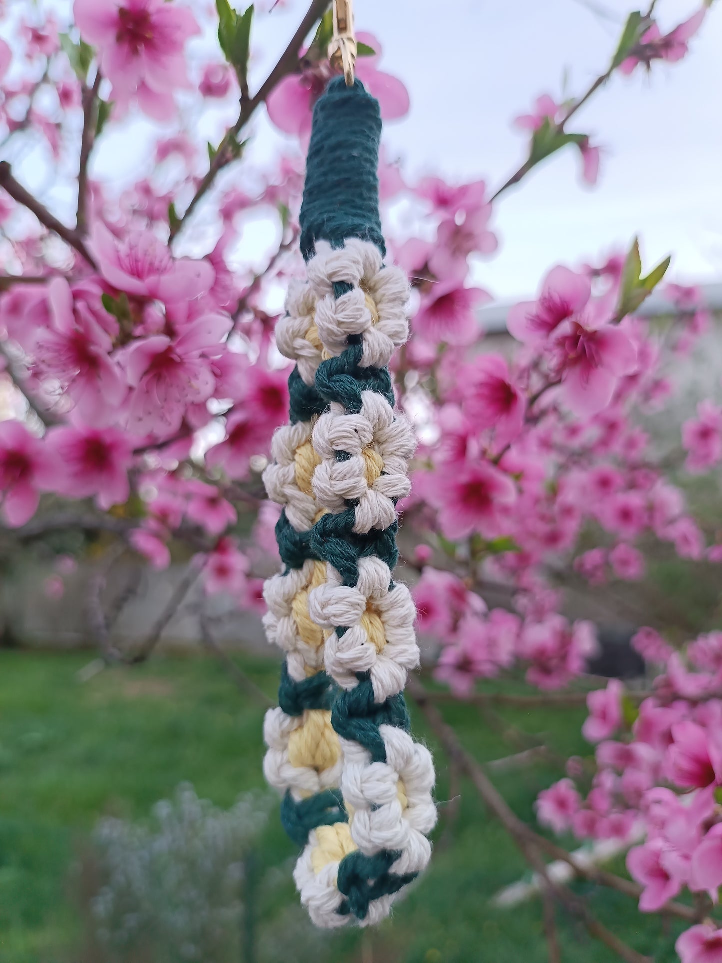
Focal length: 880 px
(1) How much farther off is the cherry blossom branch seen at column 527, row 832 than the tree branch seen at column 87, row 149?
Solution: 8.2cm
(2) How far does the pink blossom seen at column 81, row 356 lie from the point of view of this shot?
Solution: 20.4cm
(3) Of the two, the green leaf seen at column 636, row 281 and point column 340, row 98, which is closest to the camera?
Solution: point column 340, row 98
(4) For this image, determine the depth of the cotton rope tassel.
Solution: 15.7cm
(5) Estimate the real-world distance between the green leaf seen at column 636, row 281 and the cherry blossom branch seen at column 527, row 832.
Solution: 20.8cm
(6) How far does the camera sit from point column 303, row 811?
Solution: 16.4cm
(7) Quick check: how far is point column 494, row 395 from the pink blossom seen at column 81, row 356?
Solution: 12.0cm
